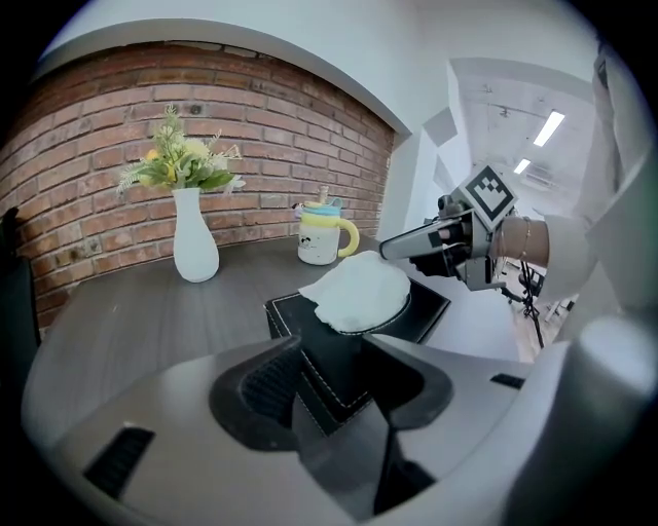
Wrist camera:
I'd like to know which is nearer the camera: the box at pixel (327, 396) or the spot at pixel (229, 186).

box at pixel (327, 396)

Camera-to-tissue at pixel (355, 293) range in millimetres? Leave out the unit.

150

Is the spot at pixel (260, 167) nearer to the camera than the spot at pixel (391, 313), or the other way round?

spot at pixel (391, 313)

